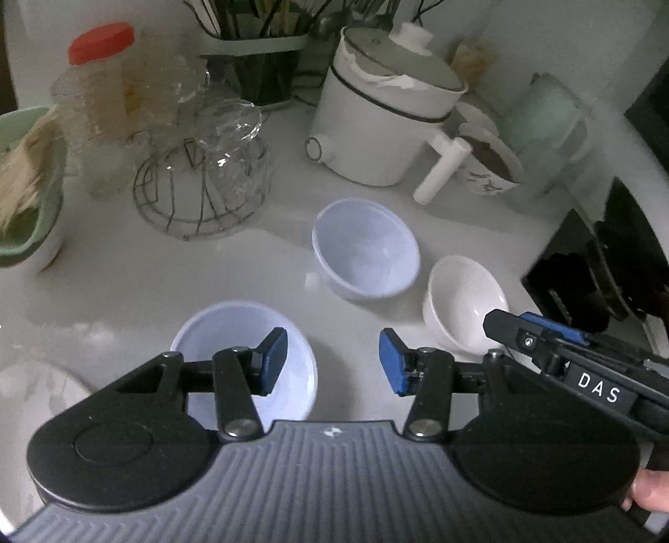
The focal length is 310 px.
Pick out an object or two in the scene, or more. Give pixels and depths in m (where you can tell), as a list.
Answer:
- white leaf-patterned plate (37, 393)
- red-lidded jar (100, 104): 0.247 m
- wire glass rack (200, 183)
- white bowl (464, 301): 0.370 m

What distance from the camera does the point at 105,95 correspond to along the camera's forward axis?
0.803ft

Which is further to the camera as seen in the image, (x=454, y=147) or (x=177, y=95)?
(x=454, y=147)

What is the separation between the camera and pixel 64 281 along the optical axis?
0.237 meters

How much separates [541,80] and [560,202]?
326 millimetres

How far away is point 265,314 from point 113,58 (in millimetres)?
339

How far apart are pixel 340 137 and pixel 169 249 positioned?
0.240 metres

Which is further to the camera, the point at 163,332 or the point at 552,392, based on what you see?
the point at 163,332

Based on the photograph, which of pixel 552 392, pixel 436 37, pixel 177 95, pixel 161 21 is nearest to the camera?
pixel 552 392

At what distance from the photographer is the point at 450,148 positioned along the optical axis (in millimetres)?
338

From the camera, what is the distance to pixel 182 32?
0.299 m

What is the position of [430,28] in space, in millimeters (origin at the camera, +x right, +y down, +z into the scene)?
(238, -578, 594)

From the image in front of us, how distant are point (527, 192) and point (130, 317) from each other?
2.100ft

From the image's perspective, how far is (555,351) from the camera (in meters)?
0.126

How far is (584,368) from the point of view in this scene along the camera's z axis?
0.103 metres

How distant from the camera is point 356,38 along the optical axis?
0.965ft

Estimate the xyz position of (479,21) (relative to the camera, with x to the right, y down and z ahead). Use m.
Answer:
(0.422, -0.695, 0.638)

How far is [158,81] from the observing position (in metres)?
0.261
